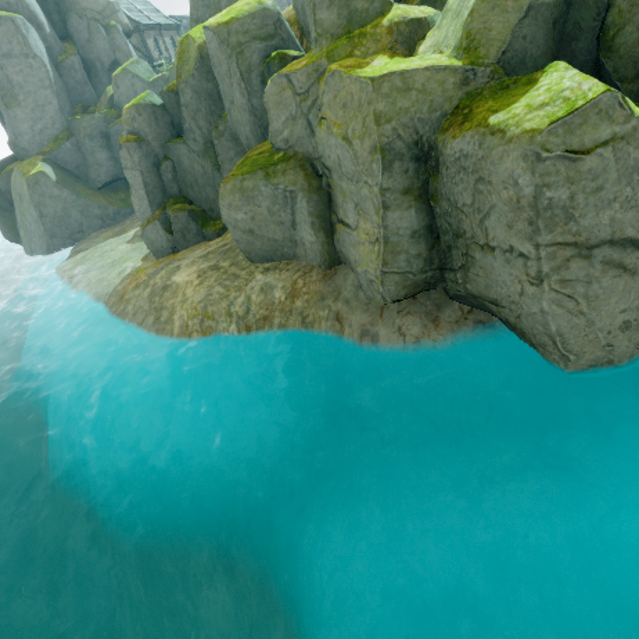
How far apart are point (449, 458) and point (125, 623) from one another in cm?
1164

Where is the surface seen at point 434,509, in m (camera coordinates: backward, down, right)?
(-7.86, 3.36, 2.02)

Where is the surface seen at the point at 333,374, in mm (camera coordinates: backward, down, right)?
(-10600, 1331, 316)

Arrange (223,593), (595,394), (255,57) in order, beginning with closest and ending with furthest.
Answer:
(595,394) → (223,593) → (255,57)

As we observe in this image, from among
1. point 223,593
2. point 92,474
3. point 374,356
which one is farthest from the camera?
point 92,474

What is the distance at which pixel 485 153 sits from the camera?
6.75 metres

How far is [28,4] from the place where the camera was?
30.3 m

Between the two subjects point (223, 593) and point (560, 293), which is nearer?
point (560, 293)

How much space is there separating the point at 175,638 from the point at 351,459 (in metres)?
8.15

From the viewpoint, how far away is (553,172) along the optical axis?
613 cm

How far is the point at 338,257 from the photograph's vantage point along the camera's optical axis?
1127 cm

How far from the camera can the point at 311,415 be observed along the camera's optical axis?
10860mm

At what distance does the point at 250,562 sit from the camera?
10.9m

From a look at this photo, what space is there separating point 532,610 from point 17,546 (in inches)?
700

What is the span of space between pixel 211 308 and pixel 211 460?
4.23 m

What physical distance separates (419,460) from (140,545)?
29.0 ft

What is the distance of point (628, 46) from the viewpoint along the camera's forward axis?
7653 mm

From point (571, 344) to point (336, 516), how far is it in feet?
17.9

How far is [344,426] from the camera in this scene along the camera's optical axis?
10.1 m

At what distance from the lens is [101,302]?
58.5ft

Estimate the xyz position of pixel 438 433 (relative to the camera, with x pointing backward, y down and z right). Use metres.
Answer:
(-8.64, 2.20, 2.29)

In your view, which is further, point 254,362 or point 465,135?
point 254,362
